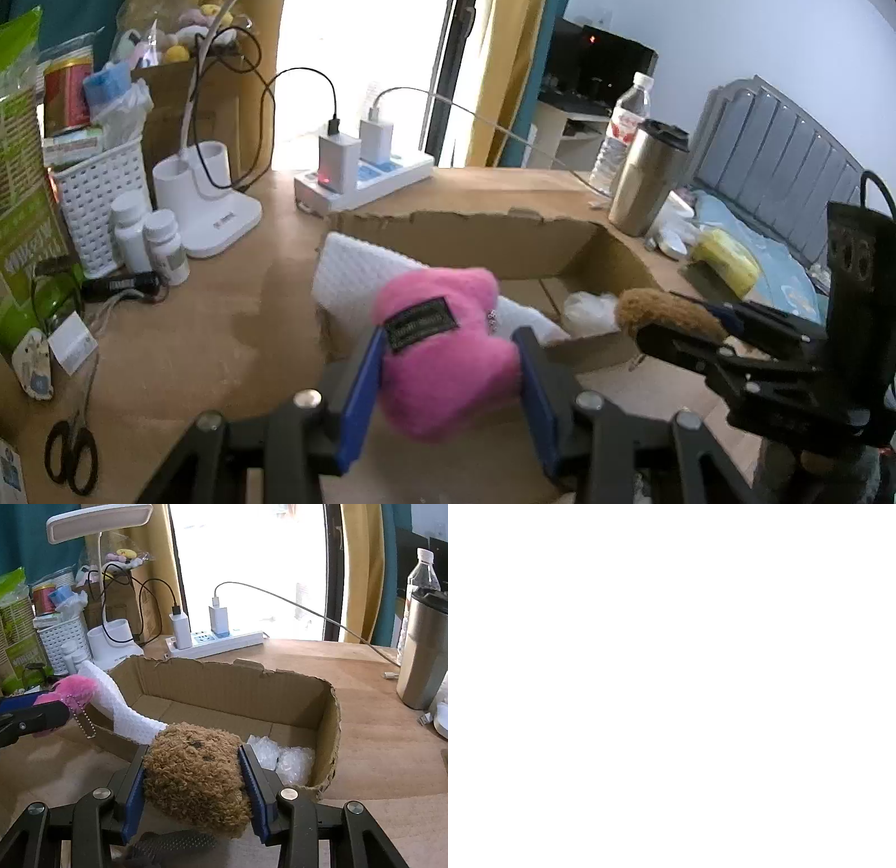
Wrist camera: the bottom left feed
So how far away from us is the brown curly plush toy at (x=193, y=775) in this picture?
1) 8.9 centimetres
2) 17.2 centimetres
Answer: 1) 8.9 centimetres
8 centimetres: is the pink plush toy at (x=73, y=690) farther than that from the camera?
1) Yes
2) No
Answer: 1) Yes
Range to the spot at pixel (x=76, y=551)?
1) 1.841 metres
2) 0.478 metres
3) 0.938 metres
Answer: 2) 0.478 metres
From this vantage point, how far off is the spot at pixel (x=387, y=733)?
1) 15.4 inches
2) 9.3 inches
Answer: 2) 9.3 inches
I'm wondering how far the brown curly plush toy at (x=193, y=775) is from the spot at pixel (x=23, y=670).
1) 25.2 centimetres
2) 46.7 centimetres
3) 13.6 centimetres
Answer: 2) 46.7 centimetres
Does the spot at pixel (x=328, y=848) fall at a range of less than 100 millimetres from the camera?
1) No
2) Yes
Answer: 1) No
